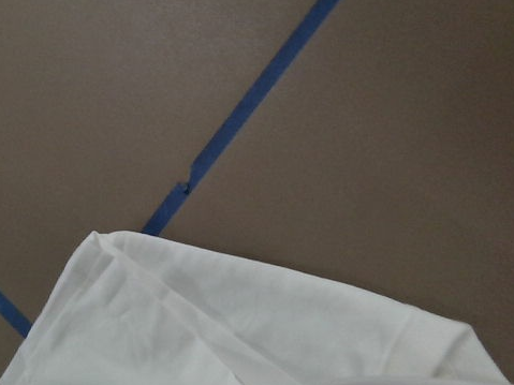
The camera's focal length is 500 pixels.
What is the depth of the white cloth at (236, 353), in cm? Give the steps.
True span ≈ 25.0 cm
Opposite edges: (16, 353), (486, 353)
Apparent span = 486 - 16 = 470 px
Distance from the camera = focal length * true span / apparent span = 500 * 25.0 / 470 = 26.6 cm
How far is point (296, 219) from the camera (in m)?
0.26
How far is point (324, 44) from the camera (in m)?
0.27
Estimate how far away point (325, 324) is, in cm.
24.7
